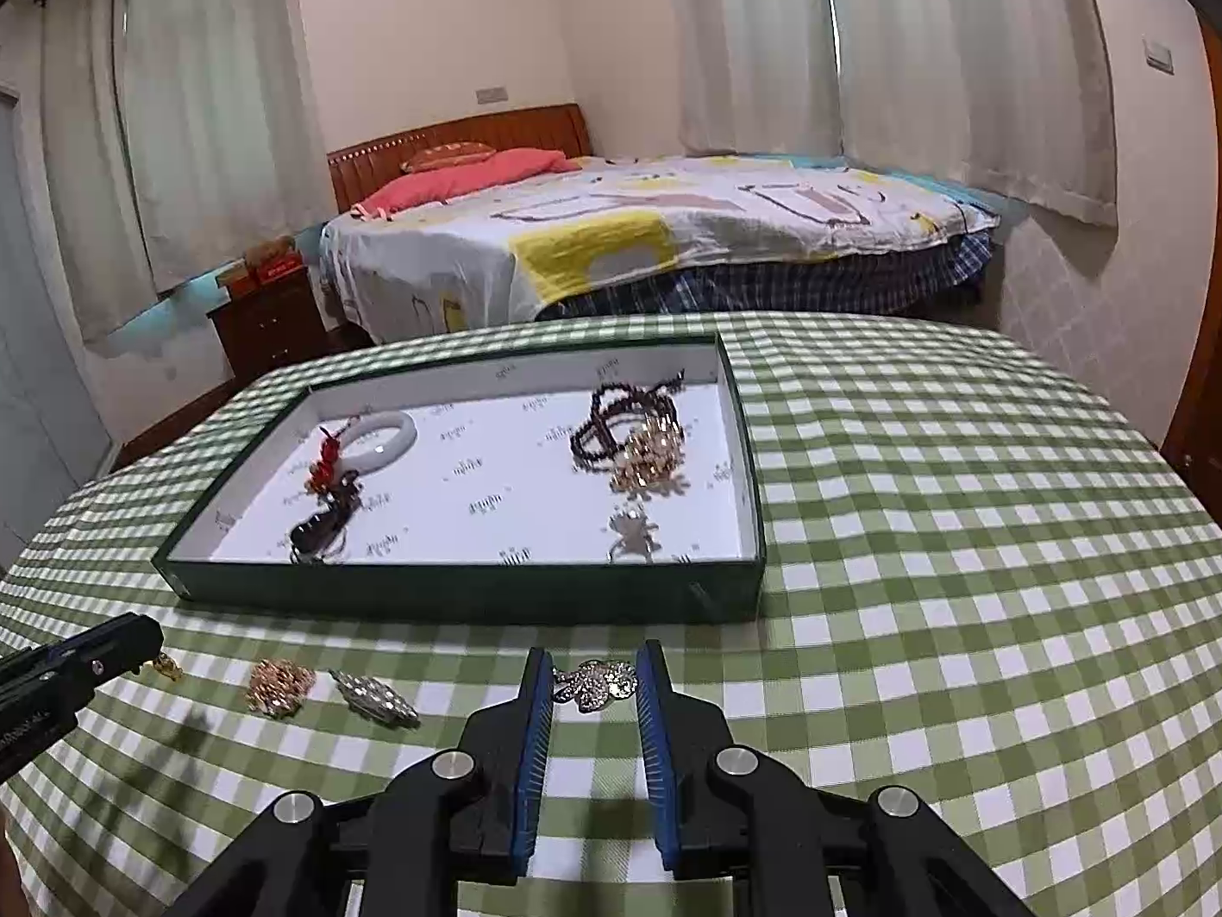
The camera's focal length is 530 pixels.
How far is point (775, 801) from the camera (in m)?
0.067
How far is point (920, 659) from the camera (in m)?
0.170
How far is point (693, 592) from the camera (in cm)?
18.8
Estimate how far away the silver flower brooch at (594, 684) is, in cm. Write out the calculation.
Real span ≈ 1.4 cm
Endpoints: (594, 659), (594, 712)
Span in pixels = 712 - 659 = 53 px
Distance = focal length * real span / span in pixels = 530 * 1.4 / 53 = 14.0 cm
